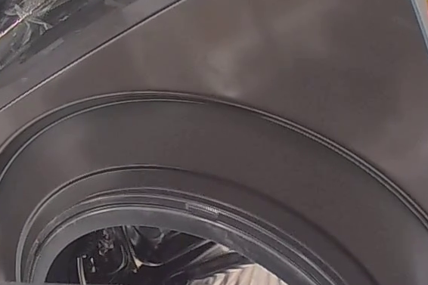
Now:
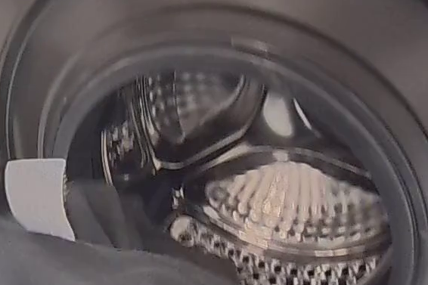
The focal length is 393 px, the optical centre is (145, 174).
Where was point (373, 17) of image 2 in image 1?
[317, 185]
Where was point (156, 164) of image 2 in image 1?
[137, 262]
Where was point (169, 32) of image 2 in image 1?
[128, 191]
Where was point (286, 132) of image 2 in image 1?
hidden
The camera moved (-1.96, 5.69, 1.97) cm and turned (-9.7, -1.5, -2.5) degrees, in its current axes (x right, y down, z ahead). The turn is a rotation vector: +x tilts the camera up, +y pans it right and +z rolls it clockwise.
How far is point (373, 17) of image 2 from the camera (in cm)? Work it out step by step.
Same point in image 1: (317, 185)
Lens distortion: too large to triangulate
Estimated depth ≈ 17.6 cm
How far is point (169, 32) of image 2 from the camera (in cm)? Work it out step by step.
Same point in image 1: (128, 191)
Lens distortion: too large to triangulate
Estimated depth ≈ 24.3 cm
